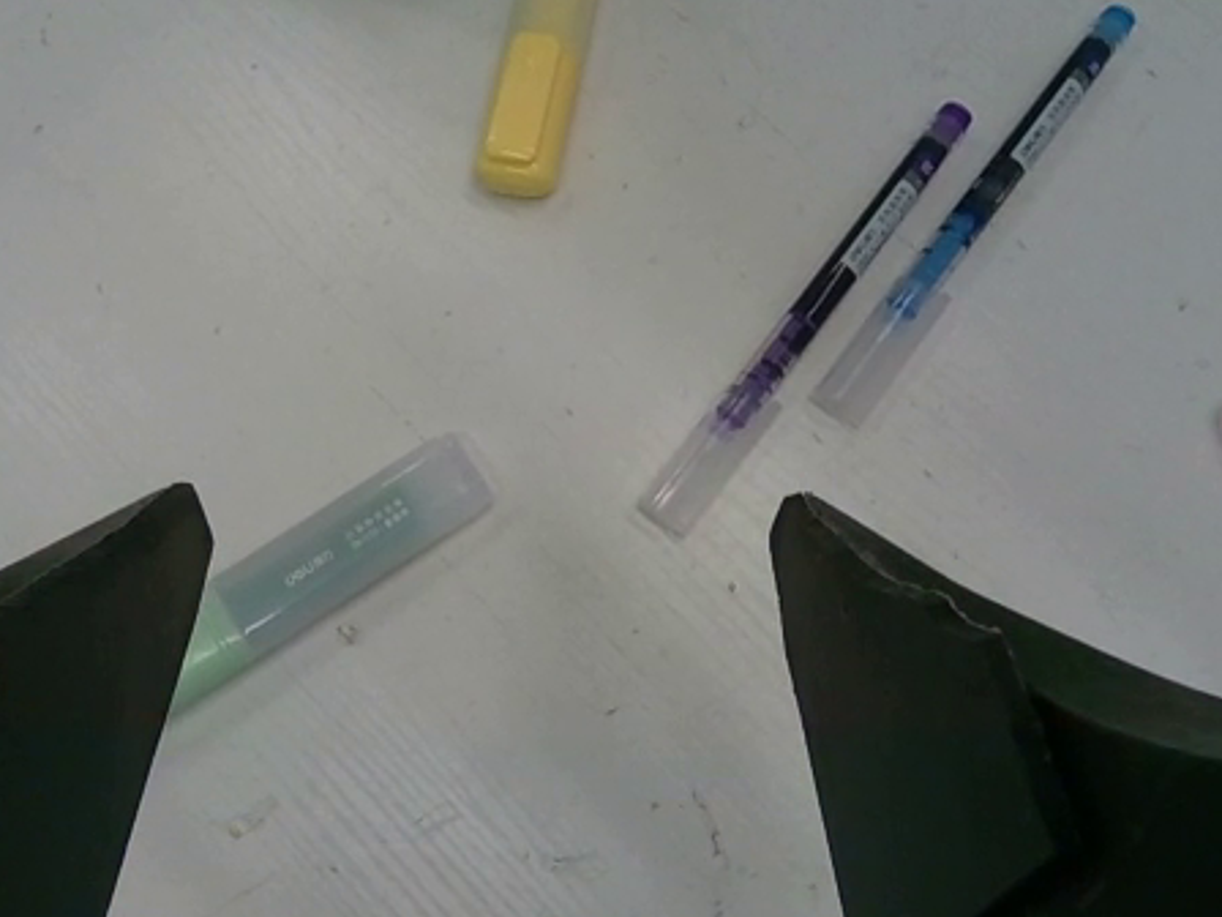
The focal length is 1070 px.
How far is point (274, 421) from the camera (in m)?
0.301
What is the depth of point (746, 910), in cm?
25.3
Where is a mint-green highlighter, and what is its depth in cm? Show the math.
Pixel: (293, 582)
Opposite edges: (290, 534), (337, 607)
Size in the image = √((337 - 290)² + (607 - 534)²) = 87 px
Physical size ≈ 2.4 cm
Depth = focal length × physical size / size in the image = 1070 × 2.4 / 87 = 29.5 cm
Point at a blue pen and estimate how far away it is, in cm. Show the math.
Pixel: (898, 323)
Opposite edges: (832, 415), (1129, 11)
Size in the image = √((1129 - 832)² + (415 - 11)²) = 501 px
Physical size ≈ 14.2 cm
Depth = focal length × physical size / size in the image = 1070 × 14.2 / 501 = 30.3 cm
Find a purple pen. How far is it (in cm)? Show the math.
Pixel: (735, 424)
Opposite edges: (658, 525), (967, 112)
Size in the image = √((967 - 658)² + (525 - 112)²) = 516 px
Physical size ≈ 14.2 cm
Depth = focal length × physical size / size in the image = 1070 × 14.2 / 516 = 29.4 cm
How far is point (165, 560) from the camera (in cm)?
13.5
